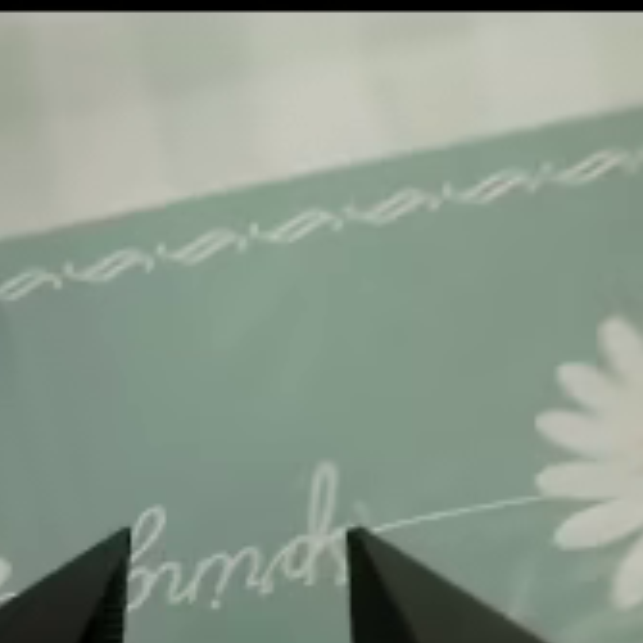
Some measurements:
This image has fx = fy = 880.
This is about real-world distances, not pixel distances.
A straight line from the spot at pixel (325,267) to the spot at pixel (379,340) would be 0.03 meters long.
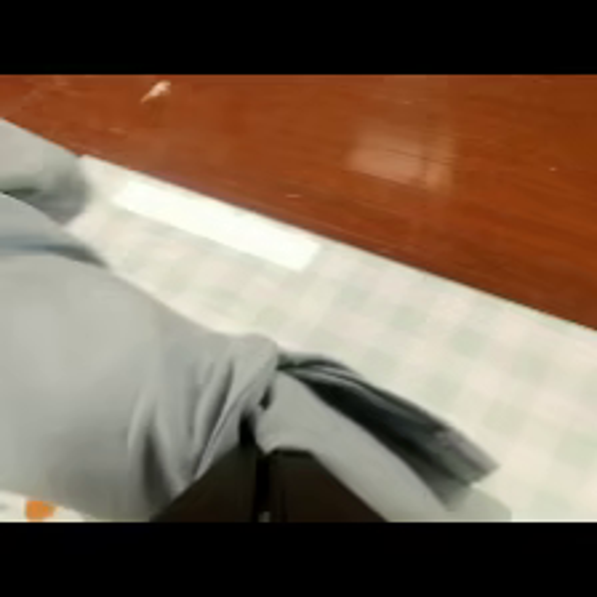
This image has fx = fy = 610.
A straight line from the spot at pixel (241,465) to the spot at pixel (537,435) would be 0.56 meters long.
